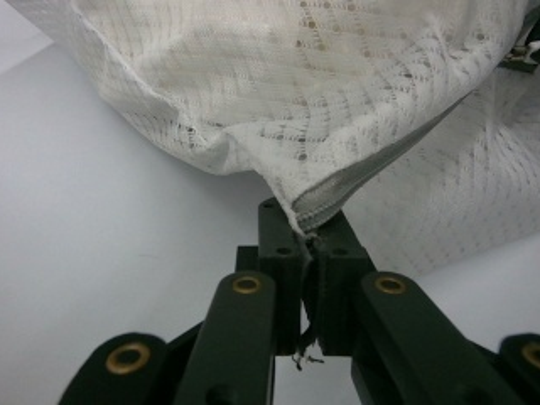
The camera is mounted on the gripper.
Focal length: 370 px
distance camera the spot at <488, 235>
about 16.5 cm
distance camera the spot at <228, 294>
about 6.9 cm
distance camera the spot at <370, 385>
about 7.0 cm
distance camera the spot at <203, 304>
about 15.0 cm
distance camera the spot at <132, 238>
about 16.9 cm
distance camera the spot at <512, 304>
about 14.9 cm
